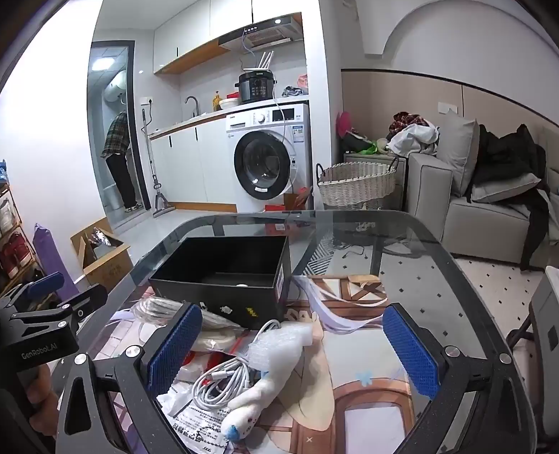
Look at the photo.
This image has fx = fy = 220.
**Question:** nearer the camera? the open black box at (x=229, y=279) or the white plush toy at (x=254, y=407)
A: the open black box B: the white plush toy
**Answer:** B: the white plush toy

**Question:** nearer the camera? the spot at pixel (x=280, y=347) or the spot at pixel (x=170, y=241)
A: the spot at pixel (x=170, y=241) B: the spot at pixel (x=280, y=347)
**Answer:** B: the spot at pixel (x=280, y=347)

**Question:** nearer the camera? the spot at pixel (x=318, y=128) or the spot at pixel (x=467, y=240)
A: the spot at pixel (x=467, y=240) B: the spot at pixel (x=318, y=128)
**Answer:** A: the spot at pixel (x=467, y=240)

**Question:** nearer the camera? the spot at pixel (x=239, y=75) or the spot at pixel (x=341, y=85)
A: the spot at pixel (x=341, y=85) B: the spot at pixel (x=239, y=75)
**Answer:** A: the spot at pixel (x=341, y=85)

**Question:** How far are the open black box at (x=229, y=279) and the white plush toy at (x=254, y=407) from each other?
A: 26 inches B: 9 inches C: 15 inches D: 45 inches
**Answer:** B: 9 inches

**Question:** For this image, determine the depth of the spot at pixel (x=196, y=387).
A: 4 inches B: 2 inches C: 6 inches D: 3 inches
**Answer:** C: 6 inches

